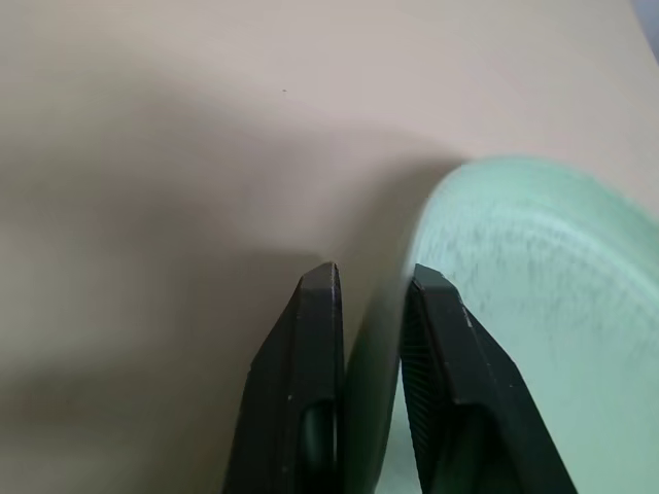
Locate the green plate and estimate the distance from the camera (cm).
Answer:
(515,298), 13.8 cm

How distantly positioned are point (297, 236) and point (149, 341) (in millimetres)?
47

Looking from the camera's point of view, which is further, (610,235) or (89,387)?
(610,235)

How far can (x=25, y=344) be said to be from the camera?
7.9cm

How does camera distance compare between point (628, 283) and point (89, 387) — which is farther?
point (628, 283)

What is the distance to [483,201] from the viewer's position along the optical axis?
14.4 cm

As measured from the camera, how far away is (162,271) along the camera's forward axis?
9.5 cm

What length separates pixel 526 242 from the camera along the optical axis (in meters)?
0.150

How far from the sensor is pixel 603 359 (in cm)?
15.3

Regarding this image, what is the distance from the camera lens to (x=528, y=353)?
13.4cm

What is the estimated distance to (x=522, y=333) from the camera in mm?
136

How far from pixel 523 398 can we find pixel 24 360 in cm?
9.0

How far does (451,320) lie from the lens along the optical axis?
71 mm

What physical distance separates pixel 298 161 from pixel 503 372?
85mm

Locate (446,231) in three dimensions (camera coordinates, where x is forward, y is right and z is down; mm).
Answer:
(131, 39, -5)

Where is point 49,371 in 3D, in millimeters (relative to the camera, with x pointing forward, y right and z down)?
(79, -54, 24)

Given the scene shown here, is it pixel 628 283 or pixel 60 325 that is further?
pixel 628 283

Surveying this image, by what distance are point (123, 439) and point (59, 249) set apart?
43mm
